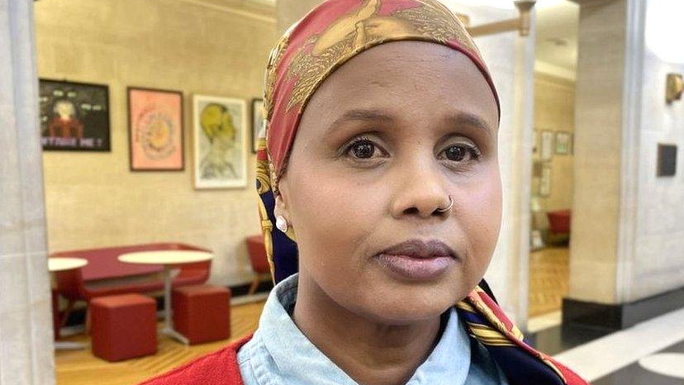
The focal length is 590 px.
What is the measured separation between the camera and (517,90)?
4257mm

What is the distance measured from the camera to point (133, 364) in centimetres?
508

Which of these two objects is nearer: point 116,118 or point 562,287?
point 116,118

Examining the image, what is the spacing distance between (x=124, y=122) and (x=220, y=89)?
138 centimetres

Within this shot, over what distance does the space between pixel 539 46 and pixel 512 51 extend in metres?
8.42

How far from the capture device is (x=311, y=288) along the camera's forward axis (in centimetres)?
79

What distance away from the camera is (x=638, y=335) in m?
5.33

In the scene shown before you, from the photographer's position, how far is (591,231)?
5.78 metres

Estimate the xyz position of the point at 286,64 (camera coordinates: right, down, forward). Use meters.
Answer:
(-0.07, -0.17, 0.79)

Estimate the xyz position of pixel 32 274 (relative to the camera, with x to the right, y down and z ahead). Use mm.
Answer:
(-1266, 337, 2418)

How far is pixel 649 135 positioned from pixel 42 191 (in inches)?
215

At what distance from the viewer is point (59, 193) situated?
642 cm

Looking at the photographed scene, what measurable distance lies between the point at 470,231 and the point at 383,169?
0.42 feet

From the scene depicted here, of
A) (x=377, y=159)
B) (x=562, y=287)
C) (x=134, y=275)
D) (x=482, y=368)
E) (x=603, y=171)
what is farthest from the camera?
(x=562, y=287)

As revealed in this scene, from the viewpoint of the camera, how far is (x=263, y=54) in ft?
27.1

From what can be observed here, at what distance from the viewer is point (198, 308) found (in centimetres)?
571

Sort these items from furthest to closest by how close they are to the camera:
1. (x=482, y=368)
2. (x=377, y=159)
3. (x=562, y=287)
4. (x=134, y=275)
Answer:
(x=562, y=287) > (x=134, y=275) > (x=482, y=368) > (x=377, y=159)

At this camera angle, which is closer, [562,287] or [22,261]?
[22,261]

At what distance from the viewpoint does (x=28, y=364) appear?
96.1 inches

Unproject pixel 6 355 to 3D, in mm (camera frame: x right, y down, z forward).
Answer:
(-1350, 657, 2371)

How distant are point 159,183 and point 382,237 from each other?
7.03 meters

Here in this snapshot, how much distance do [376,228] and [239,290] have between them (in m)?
7.66

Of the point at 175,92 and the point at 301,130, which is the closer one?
the point at 301,130
